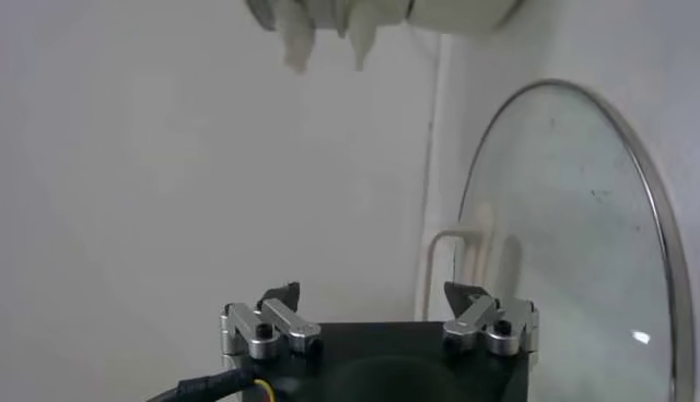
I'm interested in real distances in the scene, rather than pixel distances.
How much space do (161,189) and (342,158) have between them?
0.342 m

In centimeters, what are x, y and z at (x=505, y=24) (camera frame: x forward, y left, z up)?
(31.8, -13.6, 16.1)

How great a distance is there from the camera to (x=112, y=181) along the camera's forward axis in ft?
2.173

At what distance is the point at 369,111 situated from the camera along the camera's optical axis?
2.073 ft

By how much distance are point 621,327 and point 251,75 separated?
2.027 feet

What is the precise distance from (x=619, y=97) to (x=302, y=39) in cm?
23.2

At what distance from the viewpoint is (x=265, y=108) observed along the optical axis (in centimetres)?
63.4

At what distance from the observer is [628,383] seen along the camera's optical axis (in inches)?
6.16

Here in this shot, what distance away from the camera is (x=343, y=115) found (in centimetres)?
63.4

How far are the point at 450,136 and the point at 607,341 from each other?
36.3 centimetres

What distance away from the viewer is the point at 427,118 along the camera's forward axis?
0.629 m

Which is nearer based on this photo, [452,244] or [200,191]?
[452,244]

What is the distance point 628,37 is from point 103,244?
81.7 centimetres

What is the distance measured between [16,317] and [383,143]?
0.810 meters

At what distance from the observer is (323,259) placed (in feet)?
2.232

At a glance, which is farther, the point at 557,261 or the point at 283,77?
the point at 283,77

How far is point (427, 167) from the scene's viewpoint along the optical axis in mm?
638

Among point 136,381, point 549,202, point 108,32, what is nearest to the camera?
point 549,202

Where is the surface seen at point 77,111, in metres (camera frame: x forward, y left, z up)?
(0.639, 0.497, 0.166)

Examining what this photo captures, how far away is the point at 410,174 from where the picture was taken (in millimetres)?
648

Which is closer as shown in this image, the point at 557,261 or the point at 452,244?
the point at 557,261

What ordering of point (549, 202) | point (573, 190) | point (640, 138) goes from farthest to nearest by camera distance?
1. point (549, 202)
2. point (573, 190)
3. point (640, 138)

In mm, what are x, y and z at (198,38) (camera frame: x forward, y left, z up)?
(612, 266, 284)
